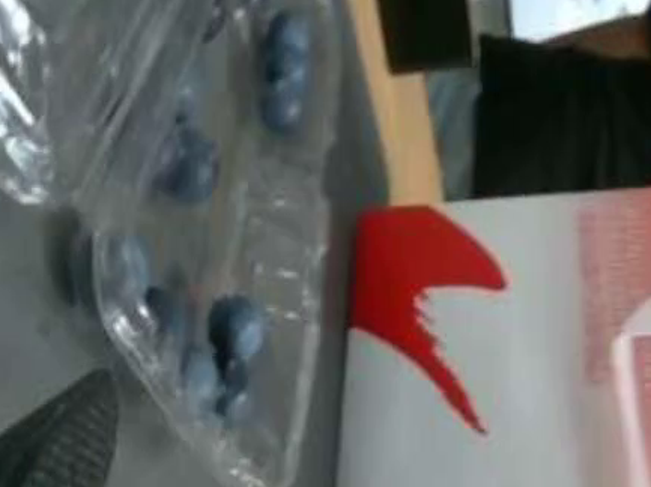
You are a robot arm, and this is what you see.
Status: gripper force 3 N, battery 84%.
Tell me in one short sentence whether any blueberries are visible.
Yes, there are several blueberries in view.
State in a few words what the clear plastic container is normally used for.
holding food
I want to know how far the container located at (221, 206) is from the camera. (in centimeters)
about 29.5 cm
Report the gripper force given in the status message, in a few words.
3 N
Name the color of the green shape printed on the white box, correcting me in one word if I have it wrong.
Red
